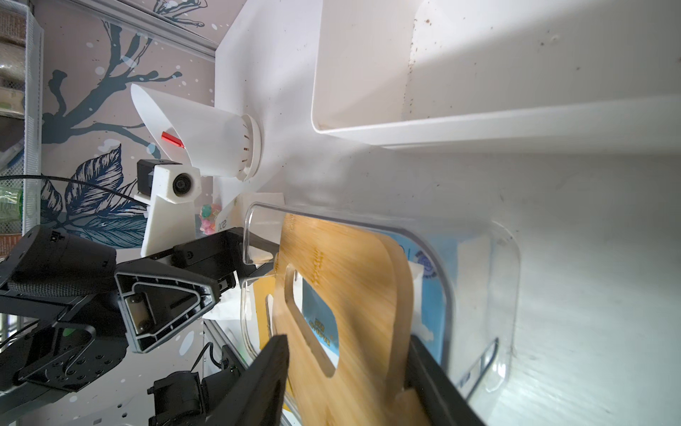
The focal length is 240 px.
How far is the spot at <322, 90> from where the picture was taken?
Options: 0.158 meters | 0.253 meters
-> 0.158 meters
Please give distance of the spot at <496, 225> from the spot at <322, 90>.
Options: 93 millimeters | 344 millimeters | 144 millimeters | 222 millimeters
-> 144 millimeters
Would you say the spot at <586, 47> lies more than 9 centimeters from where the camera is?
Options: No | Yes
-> Yes
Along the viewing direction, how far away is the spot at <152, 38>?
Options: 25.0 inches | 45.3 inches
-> 25.0 inches
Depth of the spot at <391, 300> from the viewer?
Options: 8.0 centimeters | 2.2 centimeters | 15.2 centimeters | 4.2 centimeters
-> 8.0 centimeters
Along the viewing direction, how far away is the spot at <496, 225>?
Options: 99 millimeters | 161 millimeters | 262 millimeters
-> 161 millimeters
